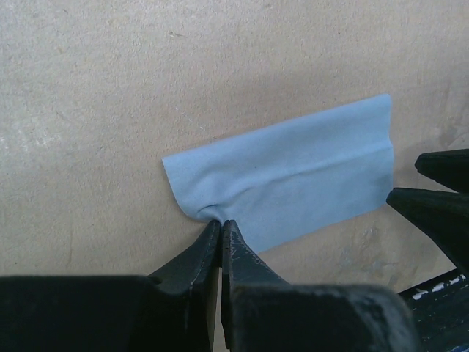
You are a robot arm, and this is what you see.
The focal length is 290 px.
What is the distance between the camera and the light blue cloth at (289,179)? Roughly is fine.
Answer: 16 cm
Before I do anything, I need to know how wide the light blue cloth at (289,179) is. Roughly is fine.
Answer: 7 cm
